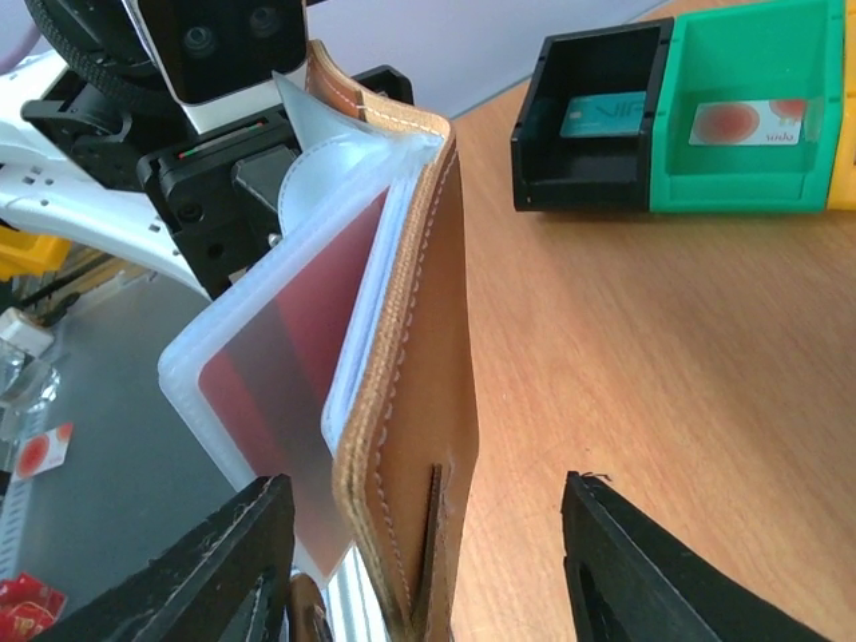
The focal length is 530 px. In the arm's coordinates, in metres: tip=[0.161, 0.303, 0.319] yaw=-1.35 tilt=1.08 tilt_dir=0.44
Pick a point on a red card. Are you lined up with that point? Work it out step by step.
Red card: pixel (302, 328)
Where the gripper would land if lowered straight down: (427, 503)
Error right in the image ≈ -0.009 m
Error up in the image ≈ 0.021 m
Image right, in the arm's axes = (cos(yaw), sin(yaw)) = (cos(-1.35), sin(-1.35)) = (0.219, -0.976)
Image up, in the arm's axes = (-sin(yaw), cos(yaw)) = (0.976, 0.219)
Move = error right · image right + error up · image up = -0.009 · (0.219, -0.976) + 0.021 · (0.976, 0.219) = (0.019, 0.013) m
New position = tip + move = (0.161, 0.303) + (0.019, 0.013) = (0.180, 0.316) m
Length of the move = √(0.019² + 0.013²) = 0.023 m
Lined up (within 0.02 m)? 0.023 ≥ 0.02, so no
